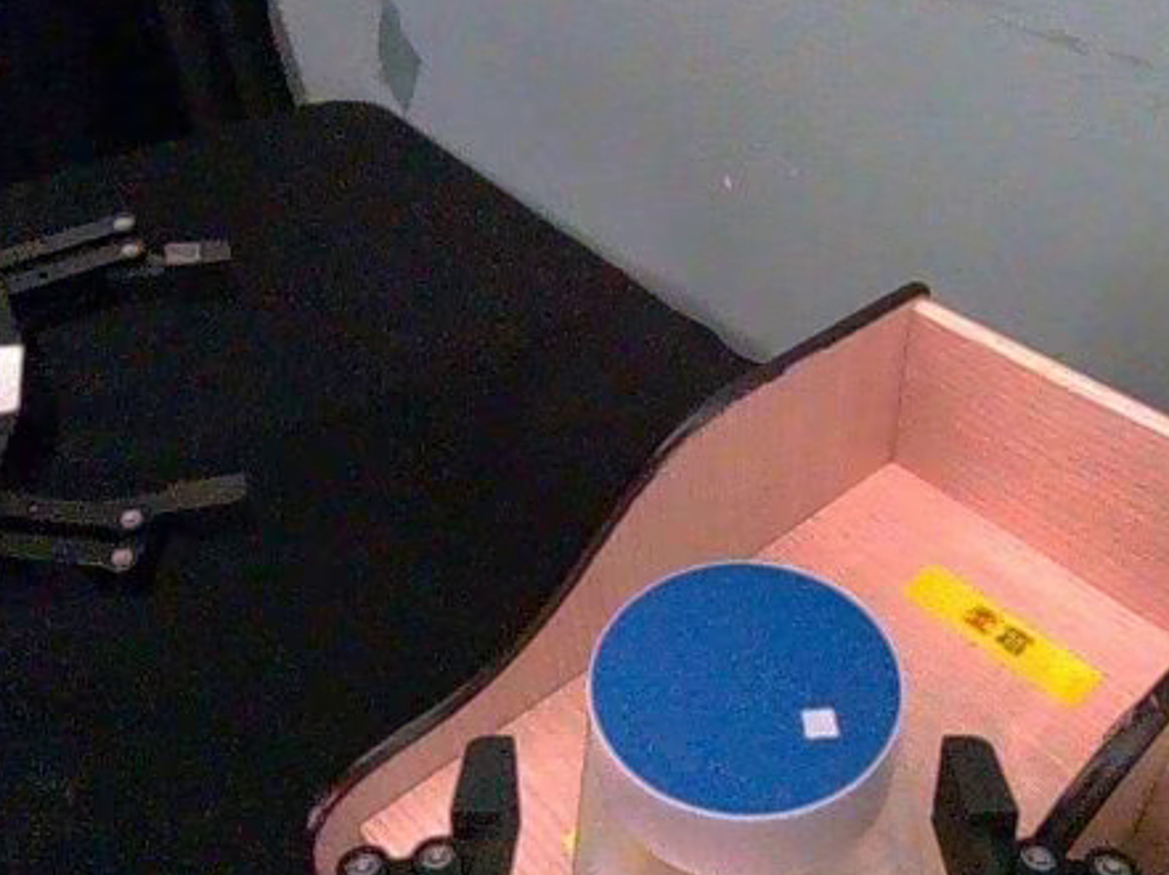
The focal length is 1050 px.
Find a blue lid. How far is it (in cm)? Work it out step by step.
Position in the image: (743, 690)
Edge pixels: (589, 688), (899, 688)
Size in the image = 899 - 589 = 310 px
Real size ~ 5.0 cm
Depth = focal length * real size / size in the image = 1050 * 5.0 / 310 = 16.9 cm
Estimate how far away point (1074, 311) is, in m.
0.335
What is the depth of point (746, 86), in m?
0.418
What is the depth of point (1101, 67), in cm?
29.2
